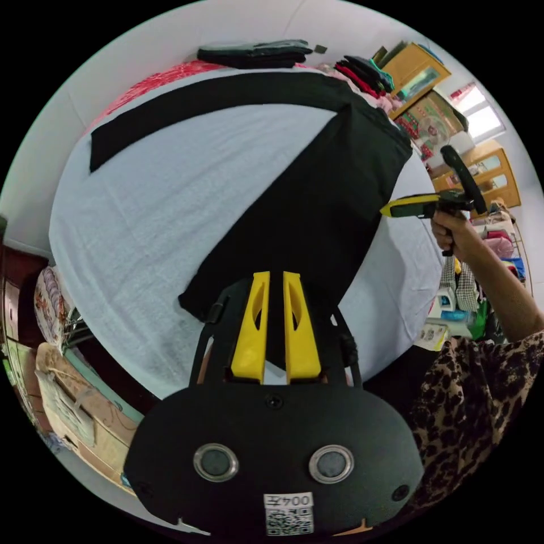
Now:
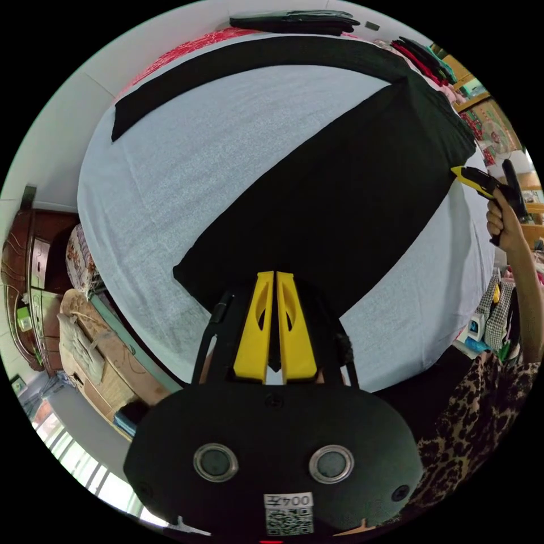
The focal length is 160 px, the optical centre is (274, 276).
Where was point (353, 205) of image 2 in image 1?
[323, 223]
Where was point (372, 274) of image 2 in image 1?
[347, 273]
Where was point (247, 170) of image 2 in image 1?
[236, 203]
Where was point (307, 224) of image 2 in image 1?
[292, 243]
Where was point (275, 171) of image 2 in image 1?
[260, 202]
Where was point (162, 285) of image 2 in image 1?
[164, 318]
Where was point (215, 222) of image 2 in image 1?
[214, 250]
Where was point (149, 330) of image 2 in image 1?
[152, 371]
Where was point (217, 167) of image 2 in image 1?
[209, 200]
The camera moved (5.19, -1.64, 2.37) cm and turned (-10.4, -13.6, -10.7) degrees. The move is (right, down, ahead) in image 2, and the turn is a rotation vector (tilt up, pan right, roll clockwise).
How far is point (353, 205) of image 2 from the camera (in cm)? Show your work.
Same point in image 1: (323, 223)
Lens distortion: too large to triangulate
Depth by eye ≈ 17.9 cm
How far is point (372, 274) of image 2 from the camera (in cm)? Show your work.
Same point in image 1: (347, 273)
Lens distortion: too large to triangulate
Depth by eye ≈ 19.3 cm
